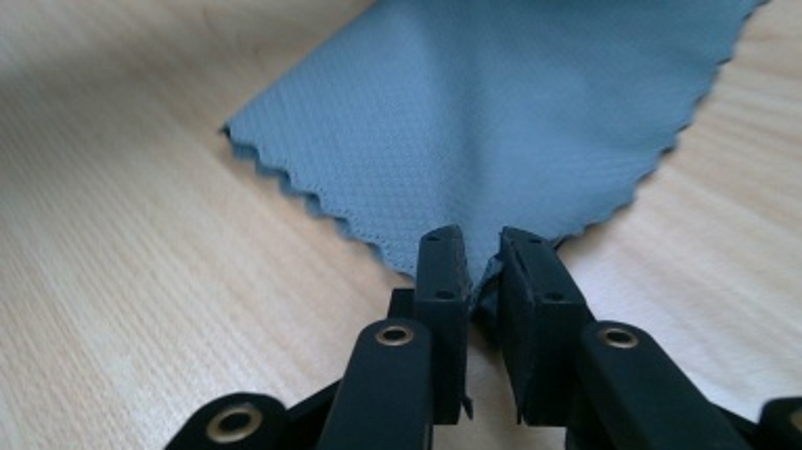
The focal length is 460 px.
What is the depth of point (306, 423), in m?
0.064
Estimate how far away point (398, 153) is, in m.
0.135
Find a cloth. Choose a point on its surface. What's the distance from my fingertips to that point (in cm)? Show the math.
Where the fingertips would meet: at (479, 277), depth ≈ 11.2 cm
Cloth: at (478, 114), depth ≈ 15.0 cm
Forward = object depth - fingertip depth = 15.0 - 11.2 = 3.8 cm
Right of the fingertips ≈ 0.3 cm
Down from the fingertips ≈ -5.1 cm
Straight-line distance = √(forward² + right² + down²) = √(3.8² + 0.3² + (-5.1)²) = 6.4 cm
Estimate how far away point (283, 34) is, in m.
0.191
